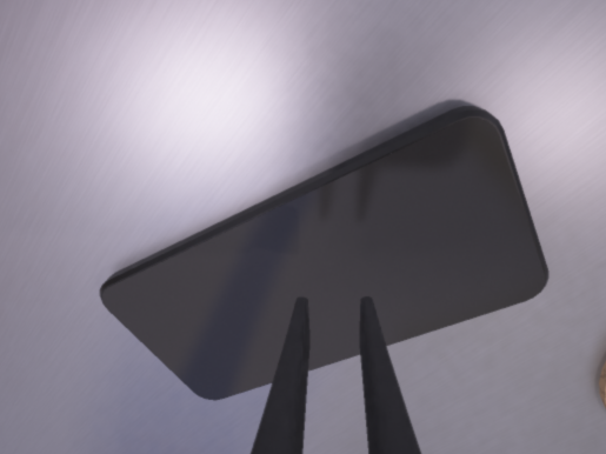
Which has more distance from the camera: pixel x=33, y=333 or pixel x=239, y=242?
I'd go with pixel x=33, y=333.
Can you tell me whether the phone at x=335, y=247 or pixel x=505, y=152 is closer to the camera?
Pixel x=505, y=152 is closer to the camera.
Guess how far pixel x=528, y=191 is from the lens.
4 inches or so.
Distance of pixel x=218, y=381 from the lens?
About 6 inches.
